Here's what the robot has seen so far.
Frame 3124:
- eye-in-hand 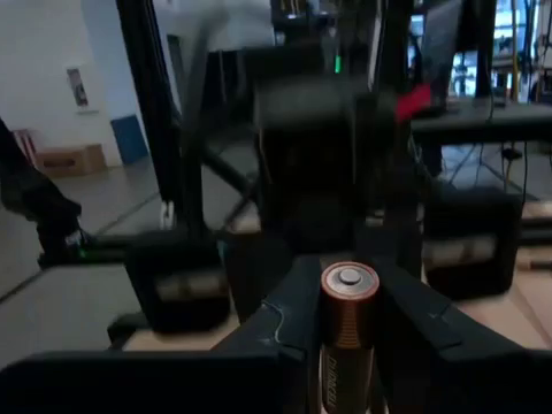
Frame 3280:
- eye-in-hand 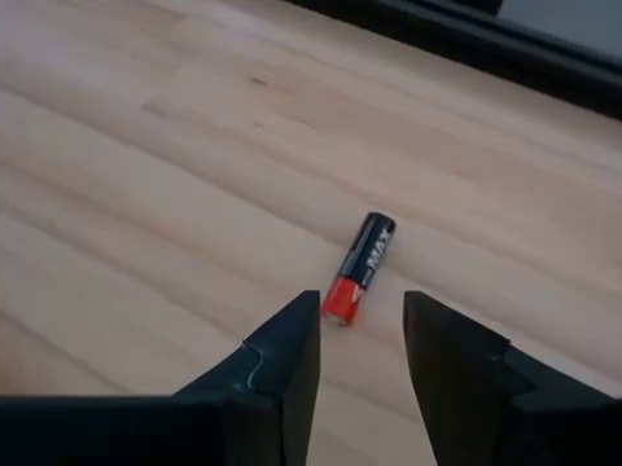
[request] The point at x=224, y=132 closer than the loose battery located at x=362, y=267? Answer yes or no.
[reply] no
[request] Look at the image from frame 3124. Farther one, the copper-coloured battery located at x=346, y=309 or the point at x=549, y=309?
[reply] point at x=549, y=309
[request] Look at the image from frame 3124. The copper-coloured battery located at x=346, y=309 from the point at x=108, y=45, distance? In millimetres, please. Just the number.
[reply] 5576
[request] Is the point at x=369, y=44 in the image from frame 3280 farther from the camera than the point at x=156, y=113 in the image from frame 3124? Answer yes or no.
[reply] no
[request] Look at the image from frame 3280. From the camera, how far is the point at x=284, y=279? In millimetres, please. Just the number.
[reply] 183
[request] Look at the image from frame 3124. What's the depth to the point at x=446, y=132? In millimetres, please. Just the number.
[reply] 842
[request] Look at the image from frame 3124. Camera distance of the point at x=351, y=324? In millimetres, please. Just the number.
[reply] 83
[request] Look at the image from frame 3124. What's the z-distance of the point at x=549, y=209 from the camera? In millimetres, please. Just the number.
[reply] 632
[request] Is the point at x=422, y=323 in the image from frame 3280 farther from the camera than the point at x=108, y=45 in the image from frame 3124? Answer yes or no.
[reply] no
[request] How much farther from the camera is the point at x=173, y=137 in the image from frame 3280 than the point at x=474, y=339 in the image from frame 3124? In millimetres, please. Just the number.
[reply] 160
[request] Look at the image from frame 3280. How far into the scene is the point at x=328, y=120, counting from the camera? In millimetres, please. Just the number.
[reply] 221
